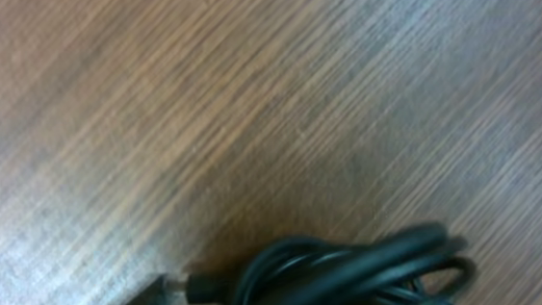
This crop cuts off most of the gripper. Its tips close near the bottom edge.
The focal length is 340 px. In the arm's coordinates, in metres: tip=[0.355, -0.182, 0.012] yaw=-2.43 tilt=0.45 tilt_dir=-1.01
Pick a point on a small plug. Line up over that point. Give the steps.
Small plug: at (200, 289)
Going straight down, the gripper lands at: (255, 281)
Gap right in the image ≈ -0.019 m
Gap up in the image ≈ -0.006 m
Image right, in the arm's axes = (cos(yaw), sin(yaw)) = (cos(-2.43), sin(-2.43)) = (-0.757, -0.653)
Image up, in the arm's axes = (-sin(yaw), cos(yaw)) = (0.653, -0.757)
Move = gap right · image right + gap up · image up = -0.019 · (-0.757, -0.653) + (-0.006) · (0.653, -0.757) = (0.010, 0.017) m
Target = tip + move = (0.355, -0.182) + (0.010, 0.017) = (0.365, -0.165) m
Length of the move = √(0.010² + 0.017²) = 0.01972 m
Already lined up (within 0.02 m)? 0.01972 < 0.02, so yes
